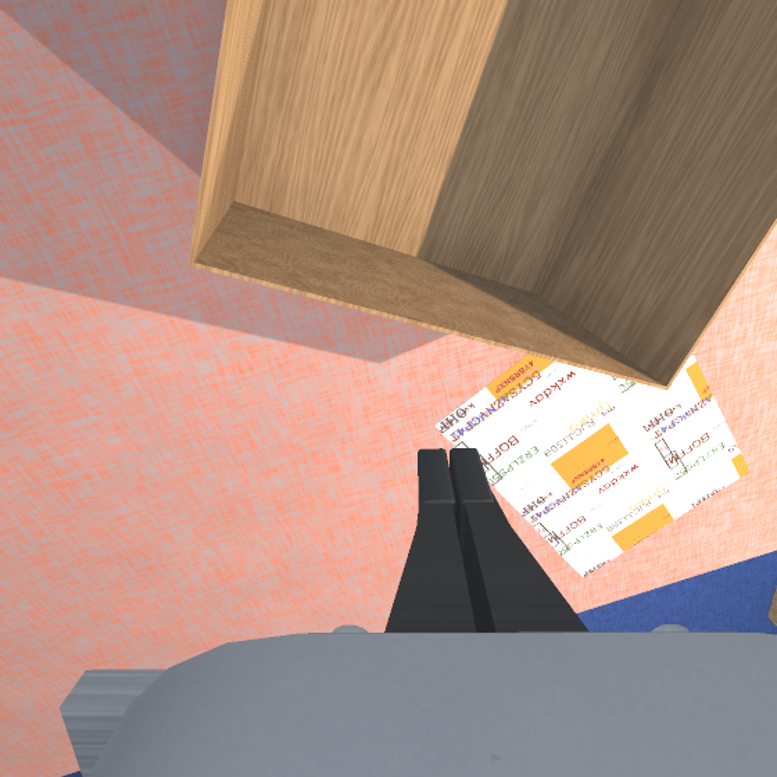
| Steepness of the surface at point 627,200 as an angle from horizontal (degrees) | 90° |
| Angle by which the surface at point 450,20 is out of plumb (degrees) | 90° |
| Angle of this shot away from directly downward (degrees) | 31° |
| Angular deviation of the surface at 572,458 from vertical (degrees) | 90° |
